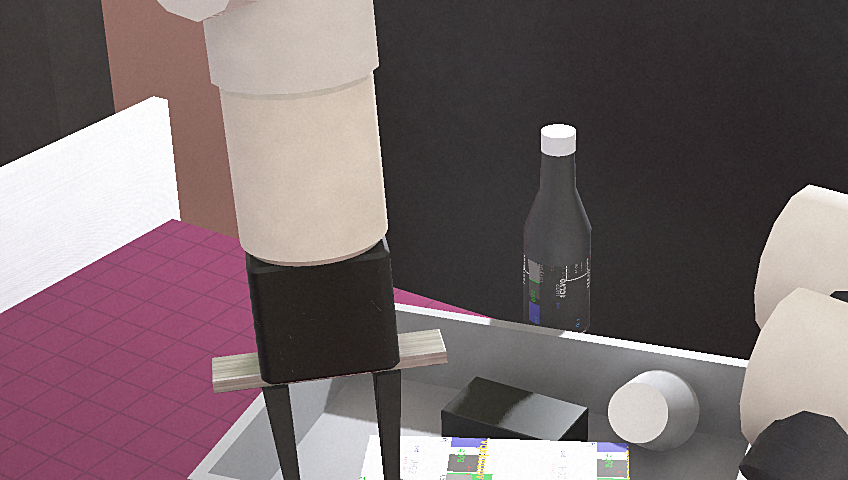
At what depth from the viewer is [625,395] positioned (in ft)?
4.10

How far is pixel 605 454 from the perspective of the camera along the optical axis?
121.9 centimetres

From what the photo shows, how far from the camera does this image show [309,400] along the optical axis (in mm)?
1372

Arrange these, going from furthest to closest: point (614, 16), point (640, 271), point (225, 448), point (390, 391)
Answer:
point (640, 271) → point (614, 16) → point (225, 448) → point (390, 391)

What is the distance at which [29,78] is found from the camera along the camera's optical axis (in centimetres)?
326.8

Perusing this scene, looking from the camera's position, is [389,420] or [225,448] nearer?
[389,420]

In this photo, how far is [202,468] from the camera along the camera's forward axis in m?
1.21

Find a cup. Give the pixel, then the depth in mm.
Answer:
(655, 410), 1242 mm

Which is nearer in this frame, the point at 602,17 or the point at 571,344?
the point at 571,344

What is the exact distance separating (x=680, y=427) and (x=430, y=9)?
0.66 meters

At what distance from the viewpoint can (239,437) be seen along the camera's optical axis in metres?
1.25

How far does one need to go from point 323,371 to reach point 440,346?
0.164ft

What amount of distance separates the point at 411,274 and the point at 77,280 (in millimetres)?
451

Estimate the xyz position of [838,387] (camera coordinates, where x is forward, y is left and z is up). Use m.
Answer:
(0.817, -0.213, -0.076)

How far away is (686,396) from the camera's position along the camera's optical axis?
1302 mm

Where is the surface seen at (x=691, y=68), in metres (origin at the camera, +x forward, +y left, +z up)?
(1.603, -0.269, 0.172)

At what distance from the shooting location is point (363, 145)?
58.1cm

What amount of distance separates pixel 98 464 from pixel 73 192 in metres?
0.38
